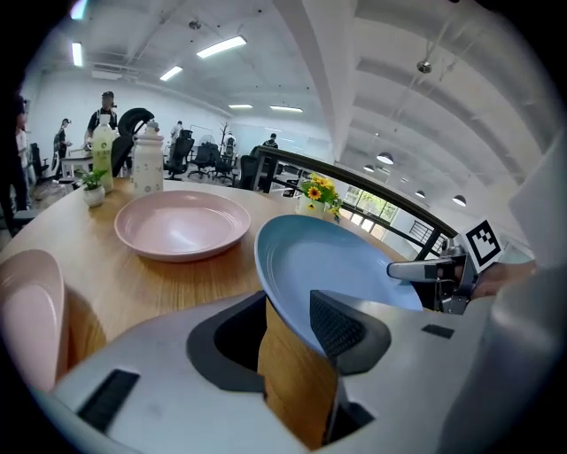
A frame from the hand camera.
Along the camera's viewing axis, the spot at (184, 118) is 3.489 meters out.
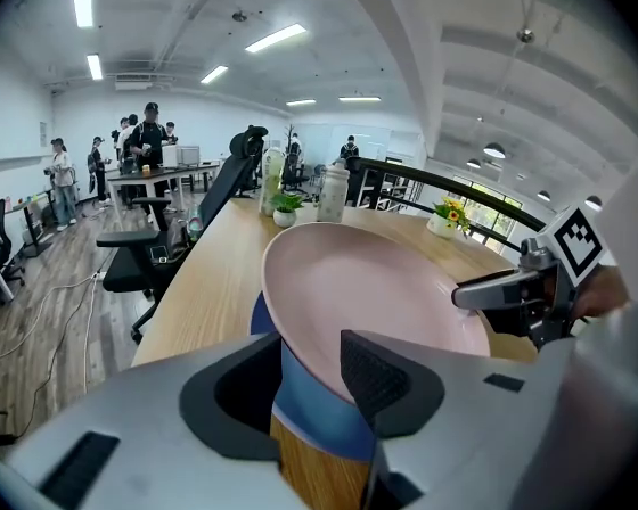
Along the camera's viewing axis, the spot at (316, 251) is 0.190 meters out.
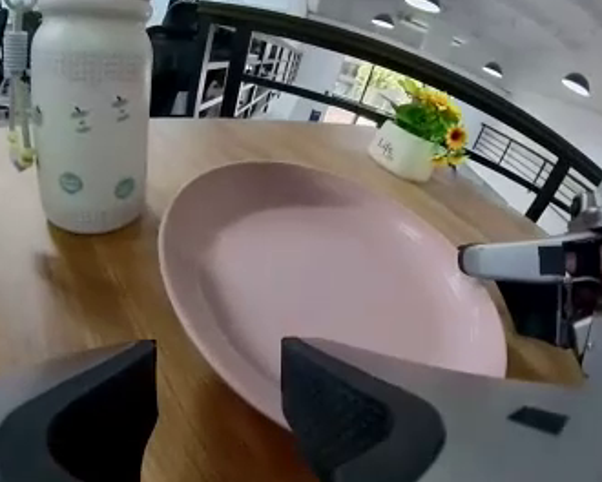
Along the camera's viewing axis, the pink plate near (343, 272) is 0.226 meters out.
